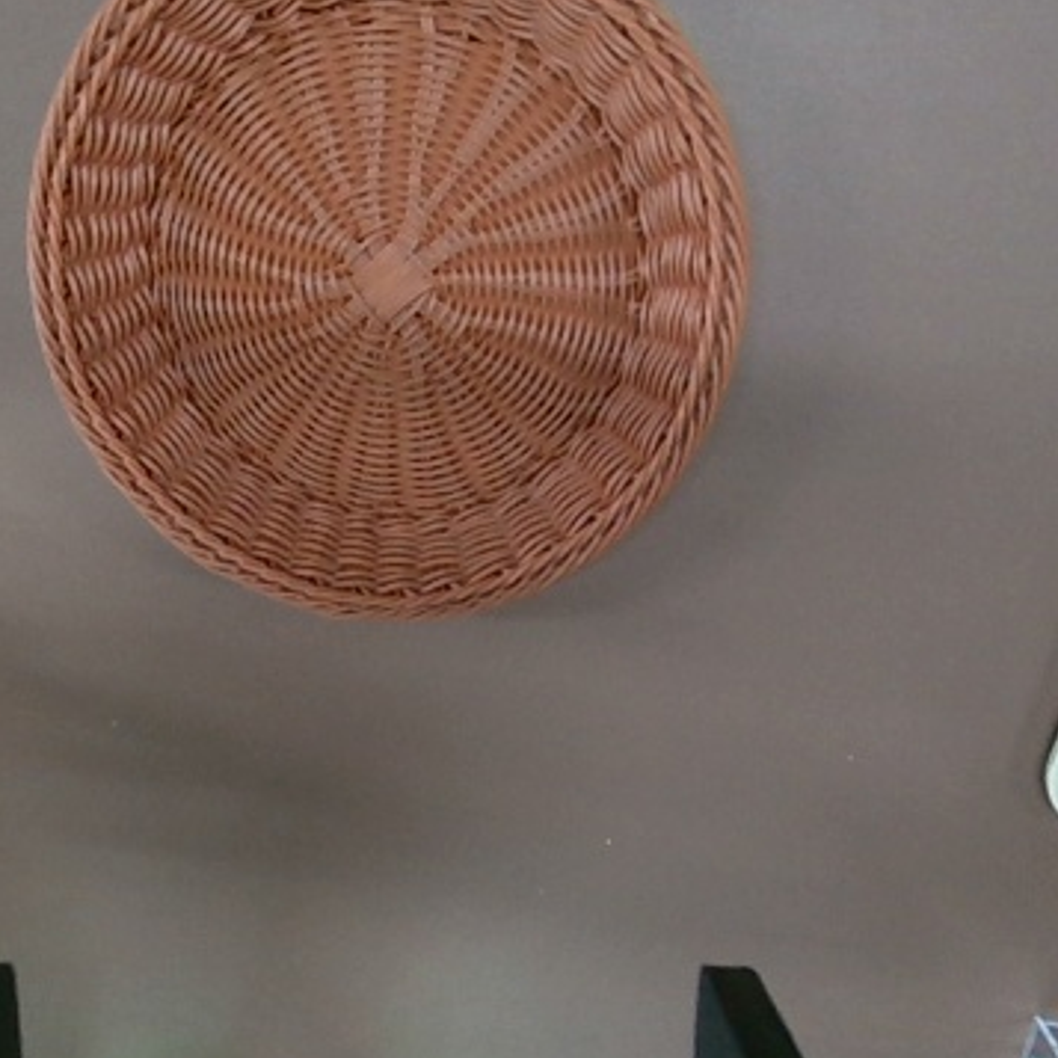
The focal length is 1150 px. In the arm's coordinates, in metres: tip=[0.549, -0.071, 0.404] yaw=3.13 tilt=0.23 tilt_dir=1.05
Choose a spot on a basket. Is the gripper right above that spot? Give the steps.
Basket: pixel (389, 226)
Where the gripper would land: (515, 424)
Gap right in the image ≈ -0.055 m
Gap up in the image ≈ 0.086 m
Image right, in the arm's axes = (cos(yaw), sin(yaw)) = (cos(3.13), sin(3.13)) = (-1.000, 0.012)
Image up, in the arm's axes = (-sin(yaw), cos(yaw)) = (-0.012, -1.000)
Move = gap right × image right + gap up × image up = -0.055 × (-1.000, 0.012) + 0.086 × (-0.012, -1.000) = (0.054, -0.087) m
Target = tip + move = (0.549, -0.071) + (0.054, -0.087) = (0.603, -0.158) m
Length of the move = √(0.054² + (-0.087)²) = 0.102 m
Lined up (within 0.02 m)? 0.102 ≥ 0.02, so no
